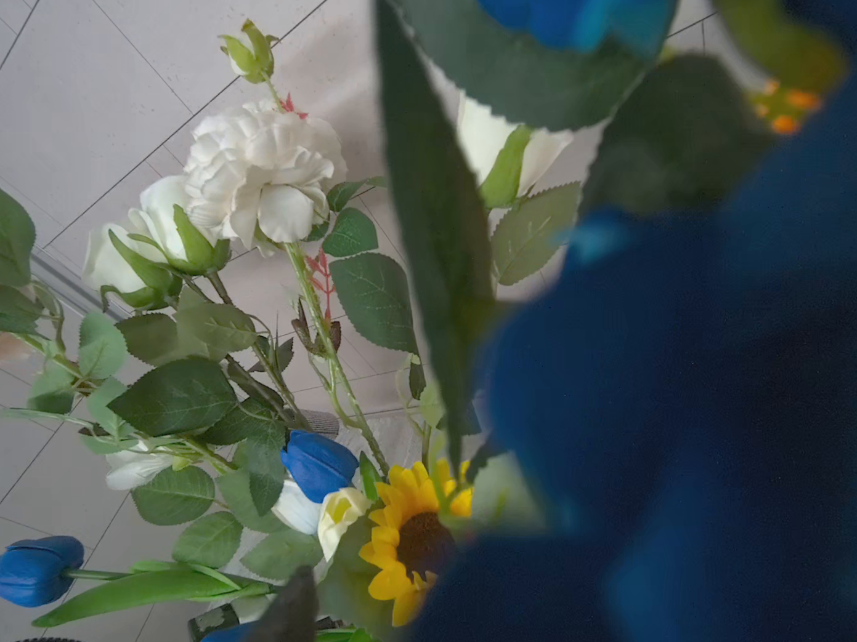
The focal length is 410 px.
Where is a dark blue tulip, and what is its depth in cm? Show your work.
Location: (21, 577)
Opposite edges: (30, 540), (38, 605)
Span in pixels = √((38 − 30)² + (605 − 540)²) = 65 px
Actual span ≈ 3.6 cm
Distance = focal length × actual span / span in pixels = 410 × 3.6 / 65 = 22.7 cm
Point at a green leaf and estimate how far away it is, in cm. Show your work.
Location: (172, 500)
Opposite edges: (165, 470), (185, 522)
Span in pixels = √((185 − 165)² + (522 − 470)²) = 56 px
Actual span ≈ 3.8 cm
Distance = focal length × actual span / span in pixels = 410 × 3.8 / 56 = 27.8 cm
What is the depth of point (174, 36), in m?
0.328
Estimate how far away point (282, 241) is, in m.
0.221
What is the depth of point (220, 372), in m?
0.263
